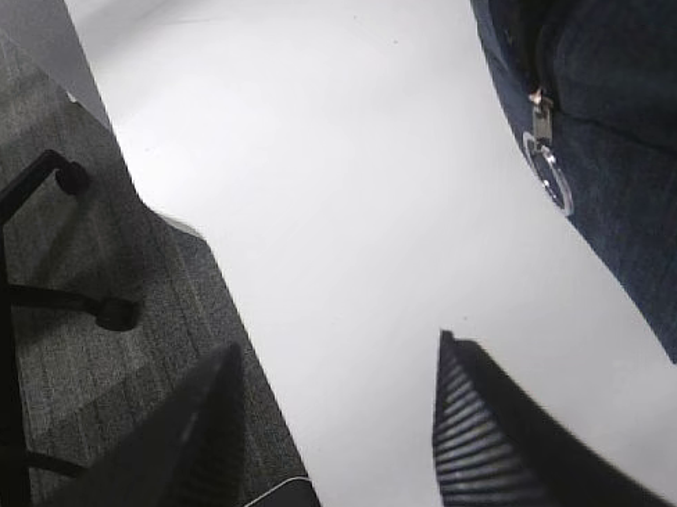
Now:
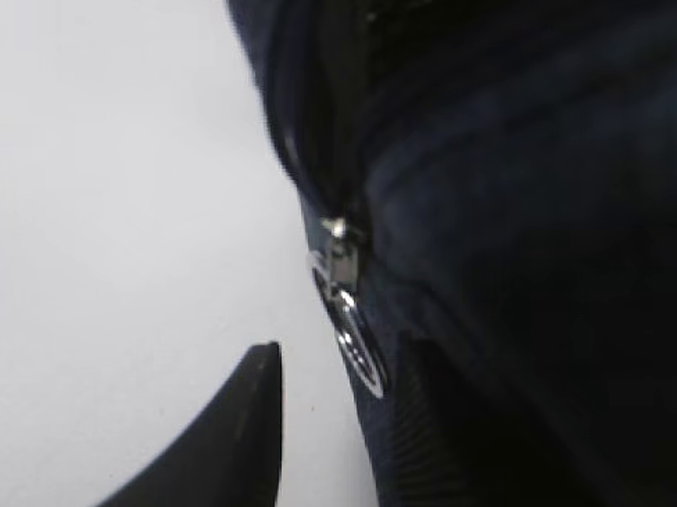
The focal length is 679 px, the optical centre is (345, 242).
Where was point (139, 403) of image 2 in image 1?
[429, 292]
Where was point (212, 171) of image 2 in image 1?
[418, 143]
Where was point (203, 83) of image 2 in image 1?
[388, 94]
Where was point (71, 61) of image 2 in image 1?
[297, 113]
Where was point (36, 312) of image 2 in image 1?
[342, 262]
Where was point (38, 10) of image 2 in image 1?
[261, 91]
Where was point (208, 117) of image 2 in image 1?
[401, 112]
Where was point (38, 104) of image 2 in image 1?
[287, 146]
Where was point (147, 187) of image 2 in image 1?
[379, 168]
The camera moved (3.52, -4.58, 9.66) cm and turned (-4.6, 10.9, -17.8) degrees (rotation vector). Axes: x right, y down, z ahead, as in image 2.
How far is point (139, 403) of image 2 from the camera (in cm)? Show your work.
Match in image 1: (429, 292)
Lens distortion: small
Without the rotation = (429, 292) rotated by (4.6, -10.9, 17.8) degrees = (290, 241)
Parallax in y = 241 - 403 = -162 px
Pixels from centre = 241 - 242 = -1 px
Depth = (focal length · move down - pixels from centre · move ahead) / parallax = (679 · (-4.58) - (-1) · 9.66) / (-162) = (-3109.82 - (-9.66)) / (-162) = -3100.16 / (-162) = 19.1 cm
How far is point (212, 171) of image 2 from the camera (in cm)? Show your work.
Match in image 1: (418, 143)
Lens distortion: small
Without the rotation = (418, 143) rotated by (4.6, -10.9, 17.8) degrees = (326, 96)
Parallax in x = 326 - 212 = 114 px
Pixels from centre = 326 - 345 = -19 px
Depth = (focal length · move right - pixels from centre · move ahead) / parallax = (679 · 3.52 - (-19) · 9.66) / 114 = (2390.08 - (-183.54)) / 114 = 2573.62 / 114 = 22.6 cm
